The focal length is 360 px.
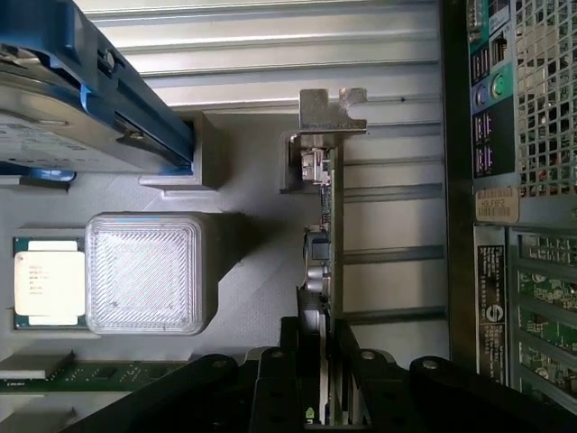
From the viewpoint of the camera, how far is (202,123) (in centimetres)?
18.5

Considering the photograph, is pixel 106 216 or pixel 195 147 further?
pixel 195 147

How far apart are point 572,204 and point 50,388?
268mm

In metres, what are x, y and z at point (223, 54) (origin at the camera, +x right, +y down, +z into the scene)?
(-0.041, -0.106, 0.226)

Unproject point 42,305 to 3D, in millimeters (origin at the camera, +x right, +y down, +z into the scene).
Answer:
(-143, 49, 205)

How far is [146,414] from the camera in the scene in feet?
0.25

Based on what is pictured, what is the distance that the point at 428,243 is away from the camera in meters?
0.23

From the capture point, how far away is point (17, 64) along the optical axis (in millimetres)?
76

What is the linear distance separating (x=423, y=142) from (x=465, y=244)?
2.70 inches

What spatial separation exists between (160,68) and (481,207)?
214 mm

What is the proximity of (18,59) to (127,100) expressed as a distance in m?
0.04

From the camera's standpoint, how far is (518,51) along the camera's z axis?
0.541 feet

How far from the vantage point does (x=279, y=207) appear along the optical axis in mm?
223

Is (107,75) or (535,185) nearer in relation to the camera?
(107,75)

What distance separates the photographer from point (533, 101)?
0.514 ft

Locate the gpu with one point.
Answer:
[326,225]

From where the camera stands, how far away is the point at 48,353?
0.22 m

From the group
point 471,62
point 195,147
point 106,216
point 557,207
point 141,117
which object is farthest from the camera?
point 471,62
